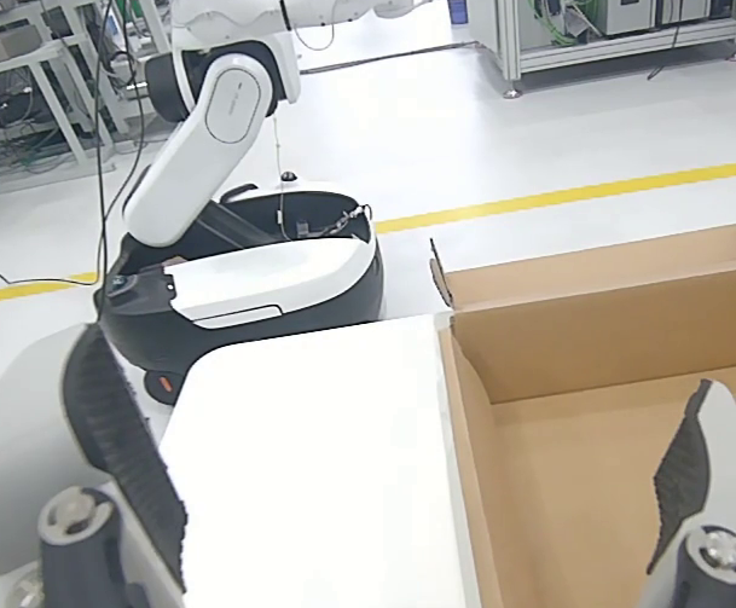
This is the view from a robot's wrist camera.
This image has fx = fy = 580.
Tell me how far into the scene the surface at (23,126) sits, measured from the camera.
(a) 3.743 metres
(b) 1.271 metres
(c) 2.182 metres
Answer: a
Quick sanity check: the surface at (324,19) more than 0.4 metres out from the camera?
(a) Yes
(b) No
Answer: a
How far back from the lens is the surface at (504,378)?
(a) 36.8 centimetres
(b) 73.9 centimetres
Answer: a
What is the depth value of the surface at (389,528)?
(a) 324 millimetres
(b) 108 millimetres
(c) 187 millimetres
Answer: a
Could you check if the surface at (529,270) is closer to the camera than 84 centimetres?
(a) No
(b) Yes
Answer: b
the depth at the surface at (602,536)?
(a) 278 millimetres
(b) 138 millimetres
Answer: a
